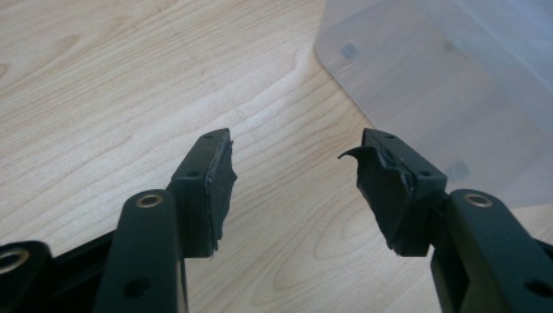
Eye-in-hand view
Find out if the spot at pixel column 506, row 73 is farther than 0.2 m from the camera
No

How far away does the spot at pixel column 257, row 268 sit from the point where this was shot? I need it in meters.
0.166

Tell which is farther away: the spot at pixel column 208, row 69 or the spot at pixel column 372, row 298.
spot at pixel column 208, row 69

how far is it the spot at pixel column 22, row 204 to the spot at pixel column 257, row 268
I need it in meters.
0.145

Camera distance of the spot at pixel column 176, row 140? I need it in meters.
0.188

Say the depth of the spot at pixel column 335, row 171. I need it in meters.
0.189

